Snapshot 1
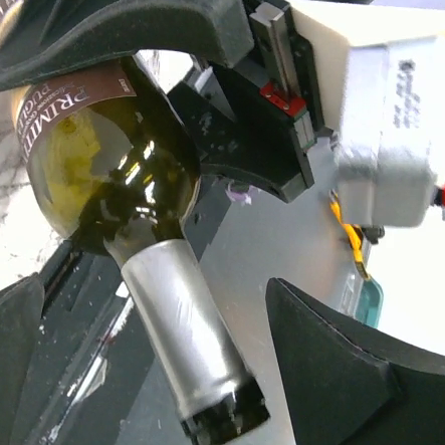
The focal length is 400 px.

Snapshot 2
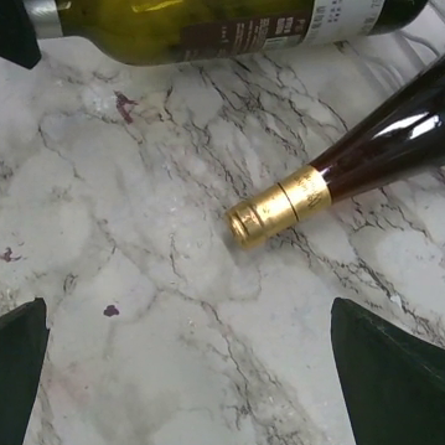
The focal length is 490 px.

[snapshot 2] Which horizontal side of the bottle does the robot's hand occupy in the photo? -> right
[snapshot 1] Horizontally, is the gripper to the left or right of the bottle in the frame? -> right
